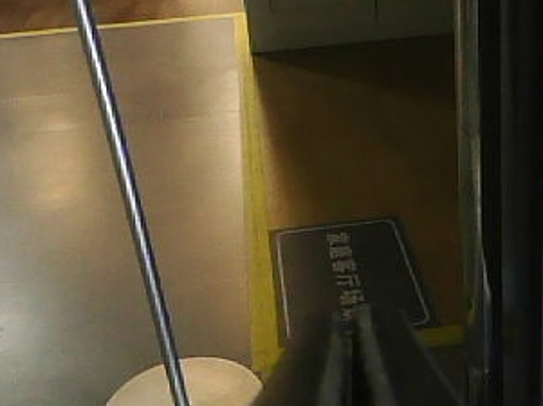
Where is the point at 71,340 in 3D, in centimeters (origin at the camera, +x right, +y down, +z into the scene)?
(-37.8, 25.8, 175.9)

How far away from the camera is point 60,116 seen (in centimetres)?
286.8

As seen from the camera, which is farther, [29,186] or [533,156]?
[29,186]

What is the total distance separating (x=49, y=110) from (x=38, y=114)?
0.128 ft

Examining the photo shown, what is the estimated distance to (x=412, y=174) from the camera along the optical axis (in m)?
2.224

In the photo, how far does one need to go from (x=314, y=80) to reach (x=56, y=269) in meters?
1.206

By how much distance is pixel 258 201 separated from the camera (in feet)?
7.165

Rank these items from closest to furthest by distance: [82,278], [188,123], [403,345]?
[403,345] < [82,278] < [188,123]

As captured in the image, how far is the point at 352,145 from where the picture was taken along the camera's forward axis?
241.7cm

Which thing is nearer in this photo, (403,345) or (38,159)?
(403,345)

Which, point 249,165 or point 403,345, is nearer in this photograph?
point 403,345

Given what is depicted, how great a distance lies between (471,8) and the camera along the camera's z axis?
113.1cm

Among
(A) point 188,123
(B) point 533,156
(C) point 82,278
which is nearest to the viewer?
(B) point 533,156

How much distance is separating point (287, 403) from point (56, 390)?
5.289 feet

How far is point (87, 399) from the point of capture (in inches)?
62.69

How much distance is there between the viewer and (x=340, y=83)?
9.303ft

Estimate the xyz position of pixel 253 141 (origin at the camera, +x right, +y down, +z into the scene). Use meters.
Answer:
(-0.052, -0.174, 2.519)

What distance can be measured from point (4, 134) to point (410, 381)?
2808 mm

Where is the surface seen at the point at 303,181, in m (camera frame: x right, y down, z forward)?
(0.081, -0.055, 2.258)

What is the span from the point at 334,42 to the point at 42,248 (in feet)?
4.971

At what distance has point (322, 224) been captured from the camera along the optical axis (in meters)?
2.045

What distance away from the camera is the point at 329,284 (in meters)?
1.828

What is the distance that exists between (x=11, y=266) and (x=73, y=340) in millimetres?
367
